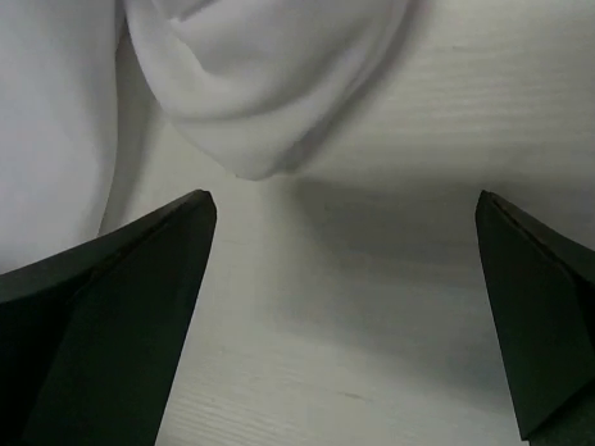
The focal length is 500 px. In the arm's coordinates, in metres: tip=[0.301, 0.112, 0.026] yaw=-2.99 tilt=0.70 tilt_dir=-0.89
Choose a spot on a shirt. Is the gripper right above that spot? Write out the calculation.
Shirt: at (251, 51)
Spot straight below the gripper: (367, 185)
Gap right in the image ≈ -0.018 m
Gap up in the image ≈ 0.045 m
Image right, in the arm's axes = (cos(yaw), sin(yaw)) = (cos(-2.99), sin(-2.99)) = (-0.989, -0.151)
Image up, in the arm's axes = (-sin(yaw), cos(yaw)) = (0.151, -0.989)
Move = gap right × image right + gap up × image up = -0.018 × (-0.989, -0.151) + 0.045 × (0.151, -0.989) = (0.025, -0.042) m
New position = tip + move = (0.301, 0.112) + (0.025, -0.042) = (0.326, 0.070) m
Distance to move = √(0.025² + (-0.042)²) = 0.049 m
Lined up (within 0.02 m)? 0.049 ≥ 0.02, so no
